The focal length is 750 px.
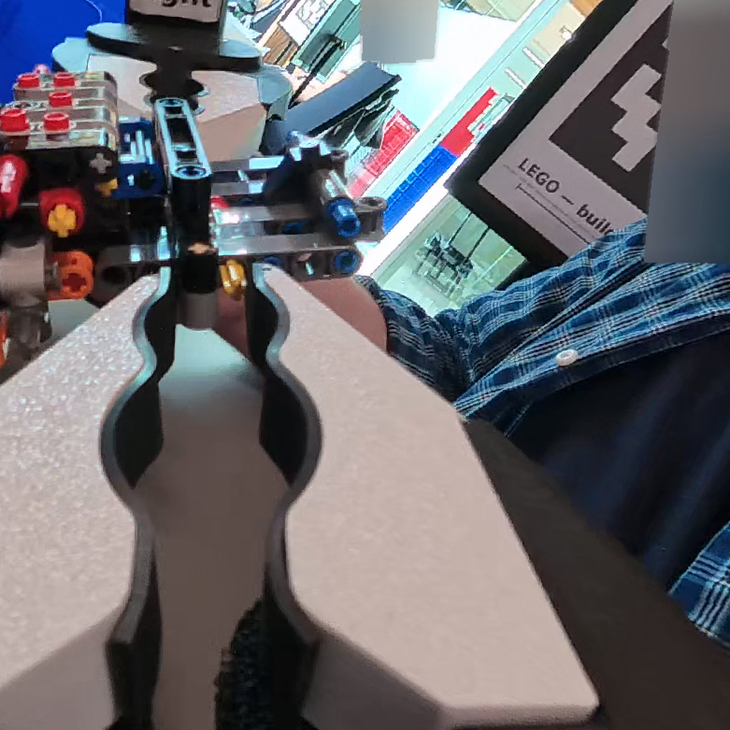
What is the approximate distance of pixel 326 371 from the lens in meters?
0.104

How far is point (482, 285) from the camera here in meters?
4.561

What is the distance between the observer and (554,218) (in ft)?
2.484

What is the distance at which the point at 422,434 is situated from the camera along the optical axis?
0.313 ft

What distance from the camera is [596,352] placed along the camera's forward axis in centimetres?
36.5

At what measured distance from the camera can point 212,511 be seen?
0.314m

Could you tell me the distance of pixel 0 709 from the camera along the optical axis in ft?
0.193

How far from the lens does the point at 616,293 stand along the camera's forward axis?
1.427 feet
